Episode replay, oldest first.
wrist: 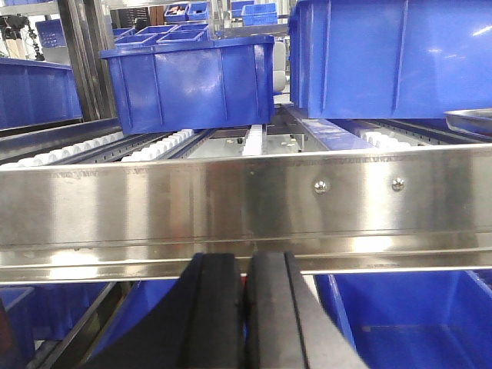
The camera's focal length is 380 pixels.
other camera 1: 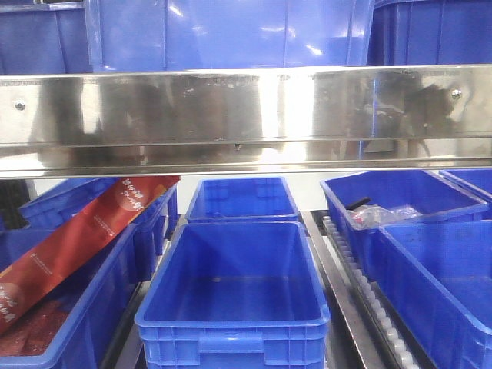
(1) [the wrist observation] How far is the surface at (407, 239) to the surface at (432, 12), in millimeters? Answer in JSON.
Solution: {"result_mm": 341}
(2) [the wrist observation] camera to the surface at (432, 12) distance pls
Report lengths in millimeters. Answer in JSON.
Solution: {"result_mm": 484}
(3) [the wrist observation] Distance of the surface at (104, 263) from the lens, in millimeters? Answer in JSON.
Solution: {"result_mm": 301}
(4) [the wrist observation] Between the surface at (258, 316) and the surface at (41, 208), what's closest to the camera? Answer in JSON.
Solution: {"result": "surface at (258, 316)"}
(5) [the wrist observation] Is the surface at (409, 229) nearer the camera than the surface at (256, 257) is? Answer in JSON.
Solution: {"result": false}
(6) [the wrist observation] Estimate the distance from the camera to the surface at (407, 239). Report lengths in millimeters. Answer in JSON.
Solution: {"result_mm": 284}
